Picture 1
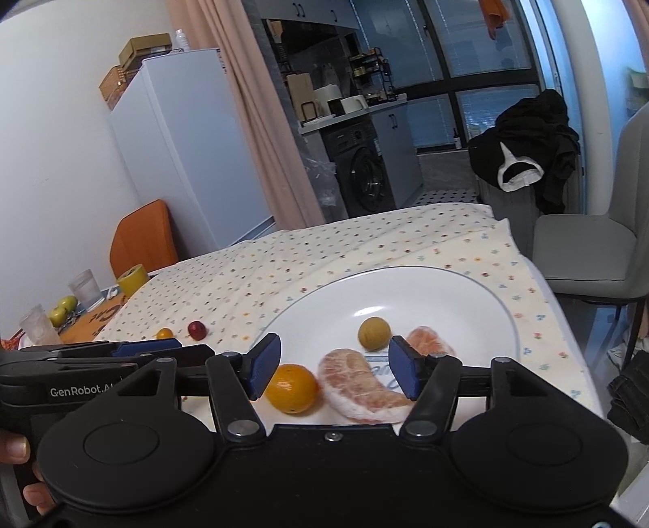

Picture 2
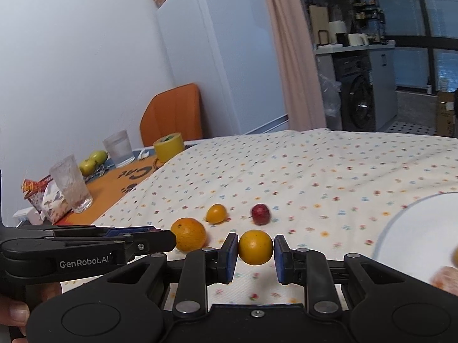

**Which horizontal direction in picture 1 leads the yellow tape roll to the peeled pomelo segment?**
Right

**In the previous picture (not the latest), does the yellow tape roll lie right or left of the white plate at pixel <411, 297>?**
Left

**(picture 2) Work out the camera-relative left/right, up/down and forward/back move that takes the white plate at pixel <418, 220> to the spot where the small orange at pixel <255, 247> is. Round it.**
15 centimetres to the left, 0 centimetres down, 5 centimetres back

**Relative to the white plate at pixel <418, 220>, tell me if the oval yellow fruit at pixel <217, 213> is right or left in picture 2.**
Left

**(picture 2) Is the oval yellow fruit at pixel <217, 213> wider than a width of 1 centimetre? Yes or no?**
Yes

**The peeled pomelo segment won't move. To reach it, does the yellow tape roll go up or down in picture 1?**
Down

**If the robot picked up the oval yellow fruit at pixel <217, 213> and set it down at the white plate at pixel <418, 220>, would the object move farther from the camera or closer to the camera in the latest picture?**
Closer

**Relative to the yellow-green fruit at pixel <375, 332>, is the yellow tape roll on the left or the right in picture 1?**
Left

